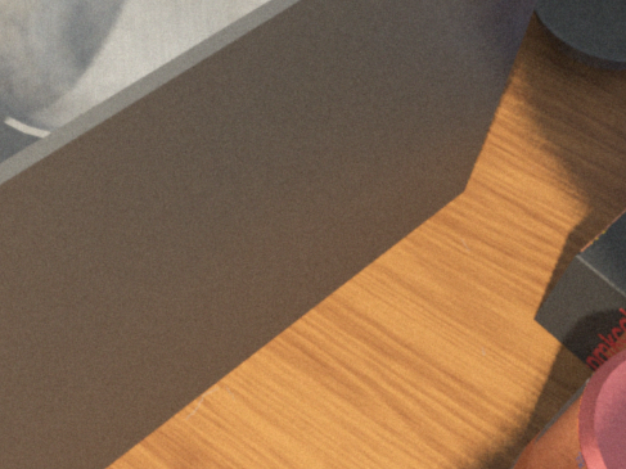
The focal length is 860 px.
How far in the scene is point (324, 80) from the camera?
275mm

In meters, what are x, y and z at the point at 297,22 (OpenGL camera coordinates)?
(-0.004, 0.059, -0.241)

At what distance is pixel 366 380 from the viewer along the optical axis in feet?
1.355

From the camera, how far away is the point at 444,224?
0.461 metres

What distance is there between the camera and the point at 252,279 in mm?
349

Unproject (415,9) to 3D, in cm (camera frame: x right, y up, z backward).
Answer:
(3.3, 7.3, -28.5)

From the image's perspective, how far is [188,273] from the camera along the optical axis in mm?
302

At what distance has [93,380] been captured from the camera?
30.9 centimetres

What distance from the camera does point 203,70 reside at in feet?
0.737

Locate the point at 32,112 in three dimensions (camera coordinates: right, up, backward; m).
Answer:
(-0.118, 0.052, -0.359)

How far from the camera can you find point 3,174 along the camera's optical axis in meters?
0.200

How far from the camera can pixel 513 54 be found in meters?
0.378
